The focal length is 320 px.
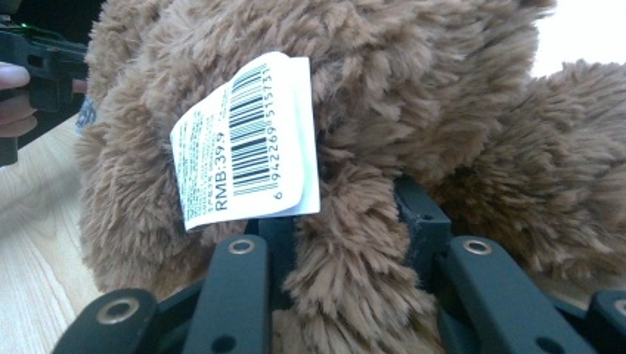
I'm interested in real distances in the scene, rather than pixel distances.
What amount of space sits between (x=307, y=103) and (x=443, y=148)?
0.04 metres

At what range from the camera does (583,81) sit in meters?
0.10

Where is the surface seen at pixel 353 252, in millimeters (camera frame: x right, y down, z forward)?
(9, 18, 74)

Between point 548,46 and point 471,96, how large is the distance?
0.661ft

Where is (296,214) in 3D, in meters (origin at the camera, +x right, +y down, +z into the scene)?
(-0.004, 0.008, 0.072)

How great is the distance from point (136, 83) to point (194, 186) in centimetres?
5.0

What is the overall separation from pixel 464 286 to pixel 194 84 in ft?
0.27

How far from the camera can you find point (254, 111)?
7.5 cm

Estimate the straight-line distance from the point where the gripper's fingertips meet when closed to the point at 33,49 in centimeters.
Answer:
25.5

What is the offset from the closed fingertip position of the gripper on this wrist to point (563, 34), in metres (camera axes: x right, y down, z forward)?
(0.171, -0.108, 0.116)

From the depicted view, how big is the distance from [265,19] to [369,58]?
1.10 inches

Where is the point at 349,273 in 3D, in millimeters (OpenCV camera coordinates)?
(8, 22, 73)

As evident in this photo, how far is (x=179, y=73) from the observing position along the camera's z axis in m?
0.09

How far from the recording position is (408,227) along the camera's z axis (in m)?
0.08

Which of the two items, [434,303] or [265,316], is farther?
[434,303]

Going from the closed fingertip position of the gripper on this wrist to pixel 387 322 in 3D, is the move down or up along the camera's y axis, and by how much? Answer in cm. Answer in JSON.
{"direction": "down", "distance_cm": 2.6}

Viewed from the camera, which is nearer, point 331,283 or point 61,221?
point 331,283

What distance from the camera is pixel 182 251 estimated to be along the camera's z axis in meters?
0.11

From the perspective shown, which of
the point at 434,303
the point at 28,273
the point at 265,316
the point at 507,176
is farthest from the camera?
the point at 28,273

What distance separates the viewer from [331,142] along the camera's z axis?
78 millimetres

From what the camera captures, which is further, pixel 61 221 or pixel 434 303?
pixel 61 221

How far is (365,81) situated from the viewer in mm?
74

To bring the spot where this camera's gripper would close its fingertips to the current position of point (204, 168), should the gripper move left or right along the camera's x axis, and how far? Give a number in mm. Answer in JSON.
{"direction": "left", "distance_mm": 36}

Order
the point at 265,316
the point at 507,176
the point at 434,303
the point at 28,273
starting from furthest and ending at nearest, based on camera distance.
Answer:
the point at 28,273, the point at 507,176, the point at 434,303, the point at 265,316

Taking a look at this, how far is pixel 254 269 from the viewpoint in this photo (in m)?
0.07

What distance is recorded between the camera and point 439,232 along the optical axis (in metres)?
0.07

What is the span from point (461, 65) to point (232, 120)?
57 mm
